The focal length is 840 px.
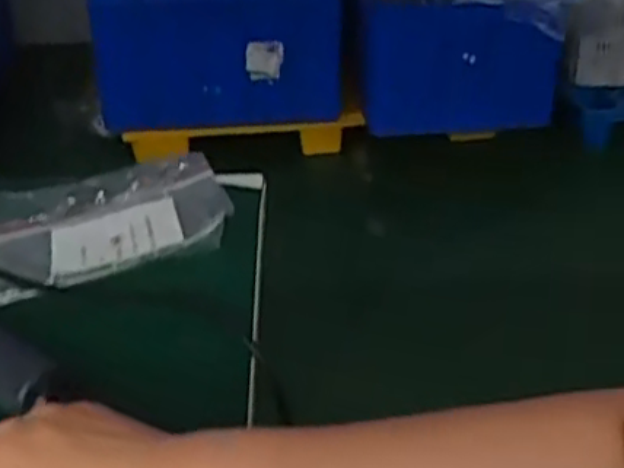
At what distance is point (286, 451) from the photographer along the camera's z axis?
1.230 ft

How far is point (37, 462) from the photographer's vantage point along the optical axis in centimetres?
36.6

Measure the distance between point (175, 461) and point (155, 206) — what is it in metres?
0.337

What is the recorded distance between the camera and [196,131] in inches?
91.95

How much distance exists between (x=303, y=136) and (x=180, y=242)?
165.3 cm

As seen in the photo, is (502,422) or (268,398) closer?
(502,422)

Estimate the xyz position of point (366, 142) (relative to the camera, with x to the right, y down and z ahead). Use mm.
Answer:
(140, -237, 2158)

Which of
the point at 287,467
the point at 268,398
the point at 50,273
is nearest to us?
the point at 287,467

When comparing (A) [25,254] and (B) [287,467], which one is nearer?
(B) [287,467]

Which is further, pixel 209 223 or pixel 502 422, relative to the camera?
pixel 209 223

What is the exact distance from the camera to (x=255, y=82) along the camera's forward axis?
227.7 centimetres

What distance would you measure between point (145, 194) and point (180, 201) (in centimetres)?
5.1

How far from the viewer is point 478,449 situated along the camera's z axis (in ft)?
1.246

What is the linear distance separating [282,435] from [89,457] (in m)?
0.084

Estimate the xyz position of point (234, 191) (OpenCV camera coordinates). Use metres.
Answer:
(-0.069, -0.038, 0.747)

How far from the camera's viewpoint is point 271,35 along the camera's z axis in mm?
2160

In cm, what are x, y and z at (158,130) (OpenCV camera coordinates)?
(-42.6, -28.7, 232.8)

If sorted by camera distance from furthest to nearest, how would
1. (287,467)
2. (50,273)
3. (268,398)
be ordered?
1. (50,273)
2. (268,398)
3. (287,467)

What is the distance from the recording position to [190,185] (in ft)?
2.286

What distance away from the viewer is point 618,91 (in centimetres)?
241.8

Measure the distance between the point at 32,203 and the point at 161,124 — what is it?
1.665 meters

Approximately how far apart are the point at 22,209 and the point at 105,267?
0.148 m

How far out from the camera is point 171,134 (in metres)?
2.290
